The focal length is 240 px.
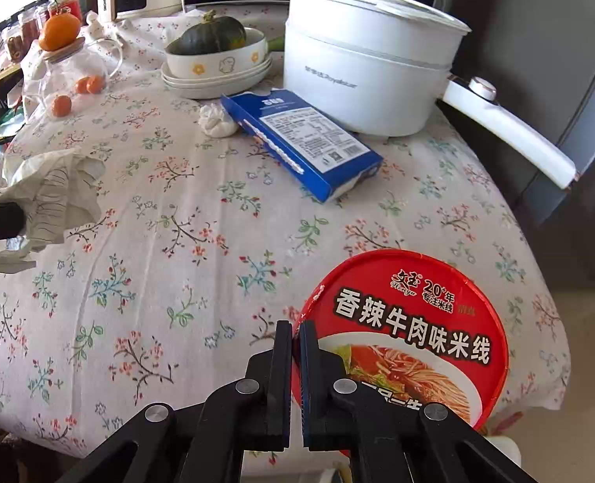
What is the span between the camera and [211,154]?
0.927 ft

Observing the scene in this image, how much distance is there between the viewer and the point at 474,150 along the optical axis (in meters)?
0.48

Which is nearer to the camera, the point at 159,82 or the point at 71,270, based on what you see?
the point at 71,270

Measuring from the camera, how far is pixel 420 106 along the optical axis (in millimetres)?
287

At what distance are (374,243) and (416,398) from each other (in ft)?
0.47

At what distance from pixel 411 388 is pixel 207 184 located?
0.24 metres

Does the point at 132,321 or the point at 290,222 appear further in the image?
the point at 290,222

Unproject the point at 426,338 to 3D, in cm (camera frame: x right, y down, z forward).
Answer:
(7.0, 5.2, 13.0)

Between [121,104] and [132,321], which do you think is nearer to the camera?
[132,321]

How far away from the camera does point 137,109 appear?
34.2 cm

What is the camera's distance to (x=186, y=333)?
17.5cm

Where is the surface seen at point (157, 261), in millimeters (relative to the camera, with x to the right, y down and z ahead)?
(-115, 16, 205)

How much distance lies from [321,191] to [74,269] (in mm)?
240

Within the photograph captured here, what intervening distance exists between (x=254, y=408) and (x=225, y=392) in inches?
0.40

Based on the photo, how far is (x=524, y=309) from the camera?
0.20 meters

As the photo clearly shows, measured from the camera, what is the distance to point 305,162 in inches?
9.23

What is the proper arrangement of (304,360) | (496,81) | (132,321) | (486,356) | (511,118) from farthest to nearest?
(496,81), (511,118), (132,321), (486,356), (304,360)

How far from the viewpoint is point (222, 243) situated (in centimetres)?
22.0

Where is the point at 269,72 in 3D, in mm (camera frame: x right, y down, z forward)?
(-45, -284, 395)

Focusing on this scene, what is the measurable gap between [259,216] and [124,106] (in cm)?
34.4

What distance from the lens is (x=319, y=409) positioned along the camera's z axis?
68 millimetres

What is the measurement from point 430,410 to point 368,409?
0.75 inches

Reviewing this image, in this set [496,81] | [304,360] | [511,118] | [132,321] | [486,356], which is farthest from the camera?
[496,81]
